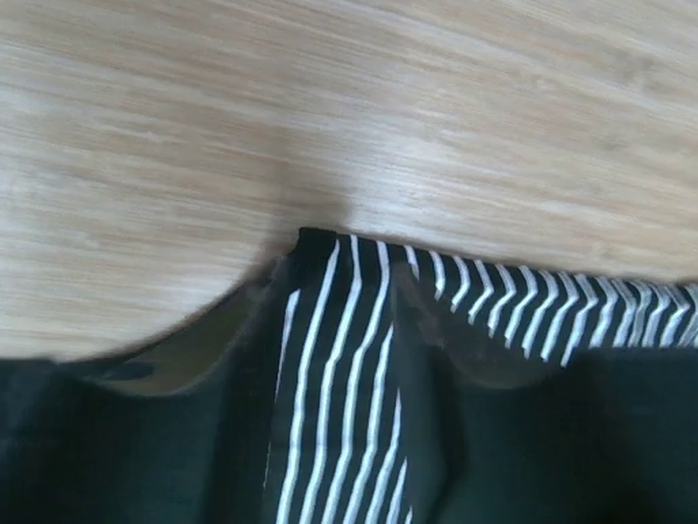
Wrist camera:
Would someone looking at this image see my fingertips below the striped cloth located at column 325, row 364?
no
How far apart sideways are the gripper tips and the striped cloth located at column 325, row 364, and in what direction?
0.6 cm left
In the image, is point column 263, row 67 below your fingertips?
no
